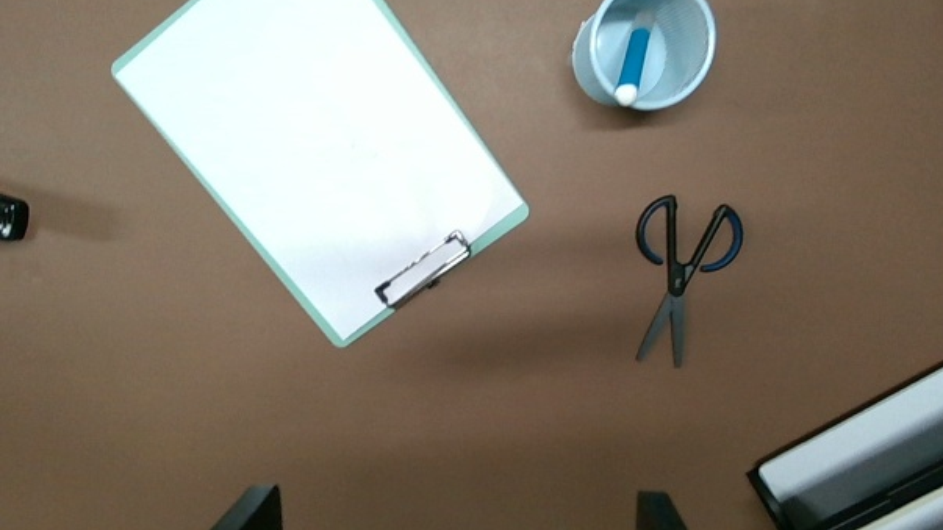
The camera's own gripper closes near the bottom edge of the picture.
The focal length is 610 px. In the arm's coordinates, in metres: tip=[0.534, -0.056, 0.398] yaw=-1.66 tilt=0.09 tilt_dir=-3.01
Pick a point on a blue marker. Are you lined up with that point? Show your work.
Blue marker: at (627, 91)
Spot straight below the gripper: (478, 261)
Error right in the image ≈ 0.106 m
Error up in the image ≈ 0.136 m
Image right, in the arm's axes = (cos(yaw), sin(yaw)) = (cos(-1.66), sin(-1.66)) = (-0.089, -0.996)
Image up, in the arm's axes = (-sin(yaw), cos(yaw)) = (0.996, -0.089)
Move = error right × image right + error up × image up = 0.106 × (-0.089, -0.996) + 0.136 × (0.996, -0.089) = (0.126, -0.118) m
New position = tip + move = (0.534, -0.056) + (0.126, -0.118) = (0.660, -0.174) m
Distance to move = √(0.126² + (-0.118)²) = 0.173 m
Lined up (within 0.02 m)? 0.173 ≥ 0.02, so no
